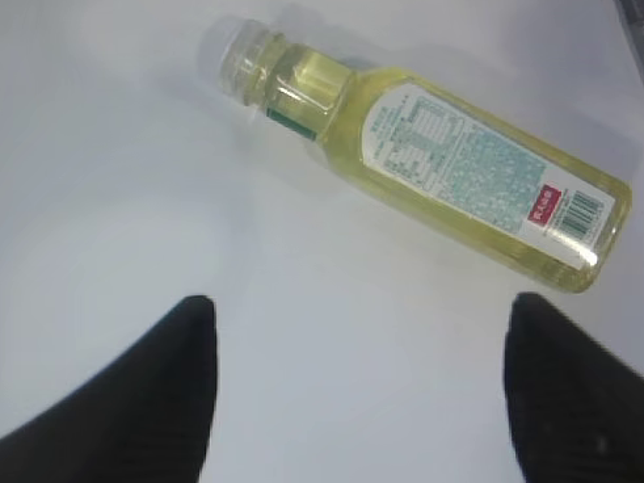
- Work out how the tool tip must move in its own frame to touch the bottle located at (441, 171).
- Right 3.9 centimetres, down 3.3 centimetres and forward 17.2 centimetres
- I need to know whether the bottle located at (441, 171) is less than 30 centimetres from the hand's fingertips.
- Yes
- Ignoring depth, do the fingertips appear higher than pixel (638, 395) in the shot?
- Yes
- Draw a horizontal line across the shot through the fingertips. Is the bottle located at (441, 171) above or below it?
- Above
